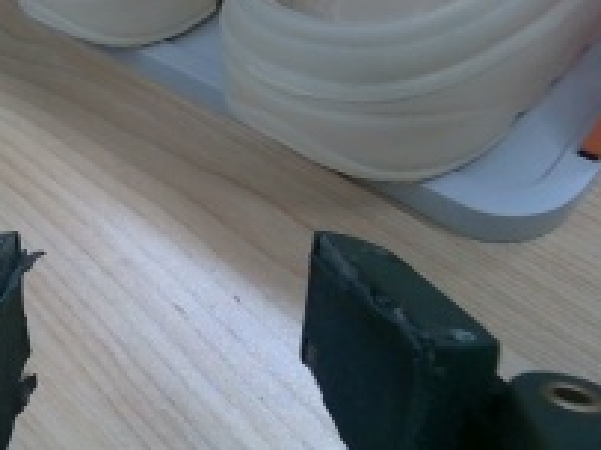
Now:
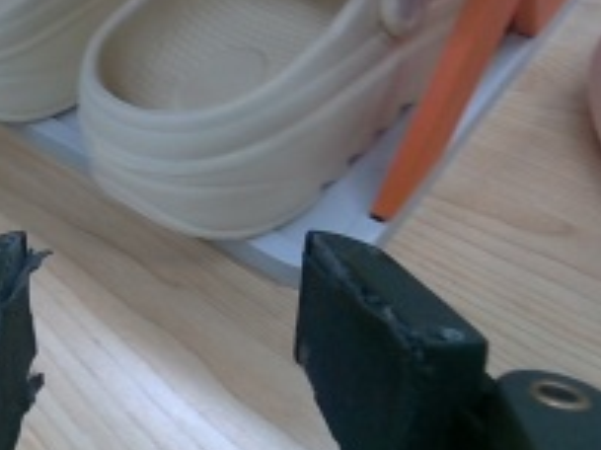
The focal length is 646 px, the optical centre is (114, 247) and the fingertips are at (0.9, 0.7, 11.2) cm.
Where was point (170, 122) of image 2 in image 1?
[349, 35]
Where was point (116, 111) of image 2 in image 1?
[280, 20]
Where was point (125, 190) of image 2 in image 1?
[276, 120]
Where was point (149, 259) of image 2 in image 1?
[292, 204]
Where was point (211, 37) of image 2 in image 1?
out of view
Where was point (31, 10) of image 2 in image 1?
out of view
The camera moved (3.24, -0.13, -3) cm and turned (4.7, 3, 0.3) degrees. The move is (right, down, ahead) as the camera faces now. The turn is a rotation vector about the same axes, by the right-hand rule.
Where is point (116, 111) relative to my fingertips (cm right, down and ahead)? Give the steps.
Same point in image 1: (280, 20)
Lens distortion: small
Corrected for the turn = (280, 20) rotated by (-4.7, -3, -0.3) degrees = (240, 80)
Parallax in x = 240 - 116 = 124 px
Pixels from centre = 240 - 114 = 126 px
Depth = (focal length * move right - pixels from centre * move ahead) / parallax = (646 * 3.24 - 126 * (-3)) / 124 = (2093.04 - (-378)) / 124 = 2471.04 / 124 = 19.9 cm
Right of the camera = (x - centre x) * depth / focal length = (116 - 114) * 19.9 / 646 = 0.1 cm
Down from the camera = (y - centre y) * depth / focal length = (111 - 247) * 19.9 / 646 = -4.2 cm
From the fingertips = (right, down, depth) - fingertips = (0.1, -4.2, 19.9) - (0.9, 0.7, 11.2) = (-0.8, -4.9, 8.7) cm
Would the fingertips close on that exact spot? no
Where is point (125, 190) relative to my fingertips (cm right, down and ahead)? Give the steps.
Same point in image 1: (276, 120)
Lens distortion: small
Corrected for the turn = (276, 120) rotated by (-4.7, -3, -0.3) degrees = (238, 175)
Parallax in x = 238 - 125 = 113 px
Pixels from centre = 238 - 114 = 124 px
Depth = (focal length * move right - pixels from centre * move ahead) / parallax = (646 * 3.24 - 124 * (-3)) / 113 = (2093.04 - (-372)) / 113 = 2465.04 / 113 = 21.8 cm
Right of the camera = (x - centre x) * depth / focal length = (125 - 114) * 21.8 / 646 = 0.4 cm
Down from the camera = (y - centre y) * depth / focal length = (190 - 247) * 21.8 / 646 = -1.9 cm
From the fingertips = (right, down, depth) - fingertips = (0.4, -1.9, 21.8) - (0.9, 0.7, 11.2) = (-0.5, -2.6, 10.6) cm
Would the fingertips close on that exact spot? no
